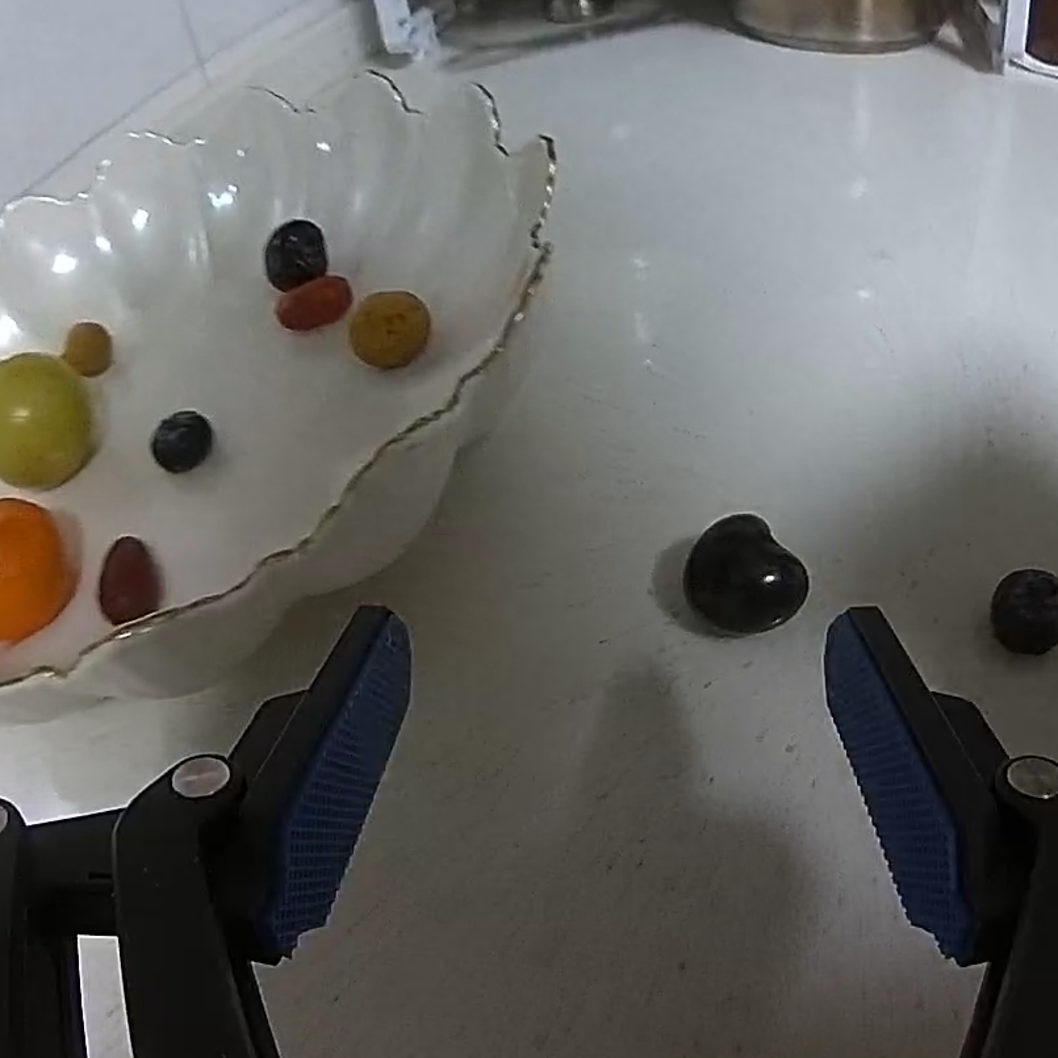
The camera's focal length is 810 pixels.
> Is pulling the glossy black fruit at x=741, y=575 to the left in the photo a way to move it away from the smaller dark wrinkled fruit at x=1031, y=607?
Yes
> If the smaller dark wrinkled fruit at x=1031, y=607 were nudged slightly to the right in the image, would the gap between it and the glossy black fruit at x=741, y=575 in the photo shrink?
No
